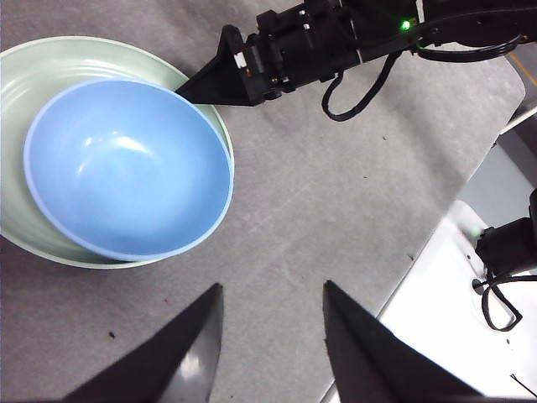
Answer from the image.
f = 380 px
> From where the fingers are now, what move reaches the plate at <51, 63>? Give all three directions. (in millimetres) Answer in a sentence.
Seen from the gripper's frame, the fingertips reach the plate at <51, 63> by moving 173 mm to the left, 68 mm up and 209 mm forward.
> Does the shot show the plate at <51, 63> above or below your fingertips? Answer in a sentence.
In the shot, the plate at <51, 63> is above the fingertips.
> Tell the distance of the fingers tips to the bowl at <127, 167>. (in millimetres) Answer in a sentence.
The separation between the fingertips and the bowl at <127, 167> measures 227 mm.
